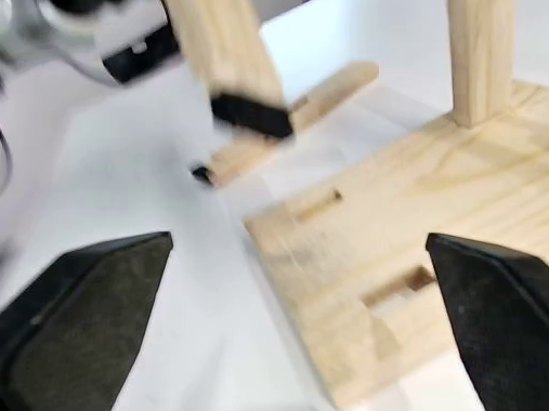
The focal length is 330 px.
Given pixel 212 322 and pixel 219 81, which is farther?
pixel 212 322

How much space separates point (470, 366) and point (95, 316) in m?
0.085

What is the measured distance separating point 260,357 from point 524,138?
0.689 feet

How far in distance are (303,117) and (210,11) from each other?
0.234 m

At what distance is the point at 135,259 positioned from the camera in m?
0.079

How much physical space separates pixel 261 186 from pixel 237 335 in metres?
0.146

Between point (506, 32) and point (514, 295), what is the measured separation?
0.211 m

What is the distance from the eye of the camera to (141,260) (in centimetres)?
8.2

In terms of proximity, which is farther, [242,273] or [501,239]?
[242,273]

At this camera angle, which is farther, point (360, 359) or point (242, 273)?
point (242, 273)

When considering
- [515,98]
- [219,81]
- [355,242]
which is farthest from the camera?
[515,98]

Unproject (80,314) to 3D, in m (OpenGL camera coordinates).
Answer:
(-0.035, -0.020, -0.060)

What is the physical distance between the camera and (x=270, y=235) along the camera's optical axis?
212mm

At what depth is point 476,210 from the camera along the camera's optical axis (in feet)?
0.578

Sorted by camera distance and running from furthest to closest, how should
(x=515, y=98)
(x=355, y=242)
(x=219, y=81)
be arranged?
(x=515, y=98) → (x=355, y=242) → (x=219, y=81)

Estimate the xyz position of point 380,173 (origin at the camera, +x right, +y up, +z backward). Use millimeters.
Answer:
(73, 22, -225)

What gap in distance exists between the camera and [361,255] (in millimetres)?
177

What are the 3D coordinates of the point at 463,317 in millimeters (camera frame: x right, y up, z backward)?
(47, -28, -78)

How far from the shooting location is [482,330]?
70 millimetres

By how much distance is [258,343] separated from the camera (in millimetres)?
179

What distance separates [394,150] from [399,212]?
0.213 ft

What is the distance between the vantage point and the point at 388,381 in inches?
5.16

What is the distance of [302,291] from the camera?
172mm
